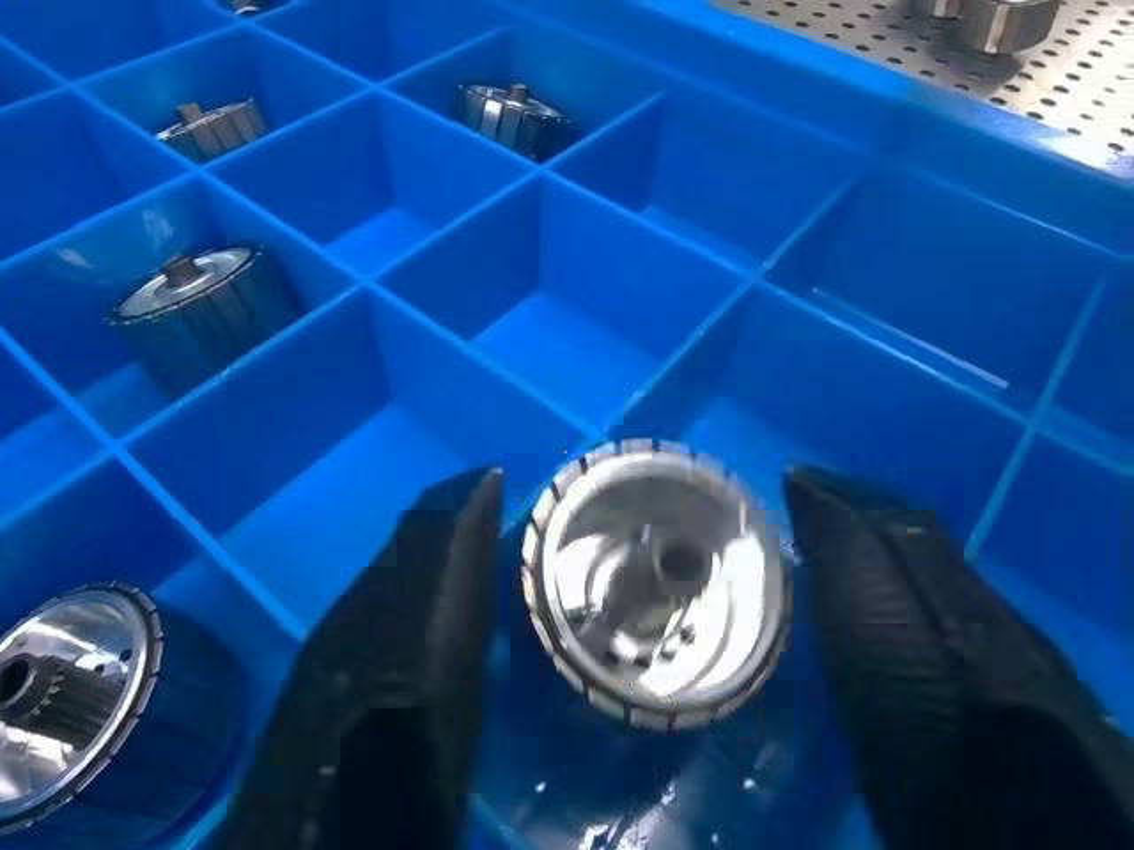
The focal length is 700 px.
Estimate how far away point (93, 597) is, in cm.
10.8
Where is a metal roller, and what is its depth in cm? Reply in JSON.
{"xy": [656, 576], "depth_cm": 9.6}
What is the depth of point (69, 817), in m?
0.093
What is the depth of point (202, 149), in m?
0.191
